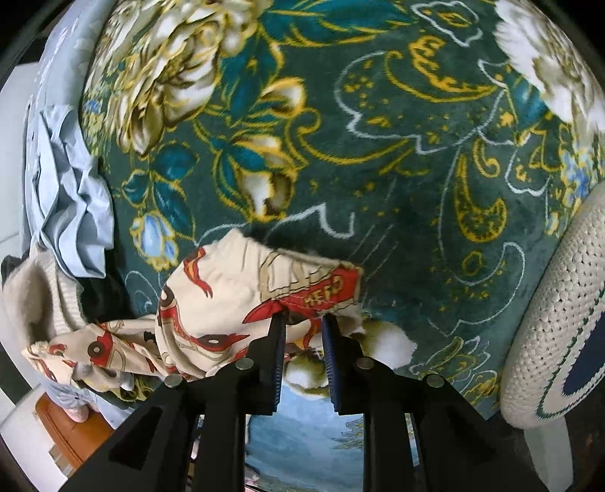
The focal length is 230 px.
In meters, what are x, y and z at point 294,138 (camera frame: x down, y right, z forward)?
(-0.079, -0.005, 0.140)

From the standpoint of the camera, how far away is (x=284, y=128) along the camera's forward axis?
0.139 m

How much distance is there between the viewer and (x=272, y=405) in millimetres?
66

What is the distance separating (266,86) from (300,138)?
0.159 feet

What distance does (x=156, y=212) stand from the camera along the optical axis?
20.0 cm

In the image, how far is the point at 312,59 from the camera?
0.371ft

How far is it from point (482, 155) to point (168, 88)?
0.854ft

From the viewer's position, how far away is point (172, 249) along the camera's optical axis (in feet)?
0.689

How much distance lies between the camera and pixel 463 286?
0.461 ft

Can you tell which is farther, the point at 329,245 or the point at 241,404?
the point at 329,245

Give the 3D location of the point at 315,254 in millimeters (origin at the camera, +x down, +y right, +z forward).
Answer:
(-2, 10, 168)

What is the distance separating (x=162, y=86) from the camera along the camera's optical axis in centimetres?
14.6

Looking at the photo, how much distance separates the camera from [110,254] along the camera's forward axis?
0.839 ft

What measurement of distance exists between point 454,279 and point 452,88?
0.434 ft

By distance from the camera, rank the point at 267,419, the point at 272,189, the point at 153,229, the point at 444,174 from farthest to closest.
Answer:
the point at 267,419 → the point at 153,229 → the point at 272,189 → the point at 444,174

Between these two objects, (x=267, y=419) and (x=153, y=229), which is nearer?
(x=153, y=229)

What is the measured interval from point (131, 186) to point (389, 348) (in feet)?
1.014

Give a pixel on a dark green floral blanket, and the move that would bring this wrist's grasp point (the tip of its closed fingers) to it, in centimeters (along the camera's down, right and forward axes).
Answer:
[378, 133], offset (-11.3, 4.6, -0.7)

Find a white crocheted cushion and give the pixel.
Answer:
[548,322]
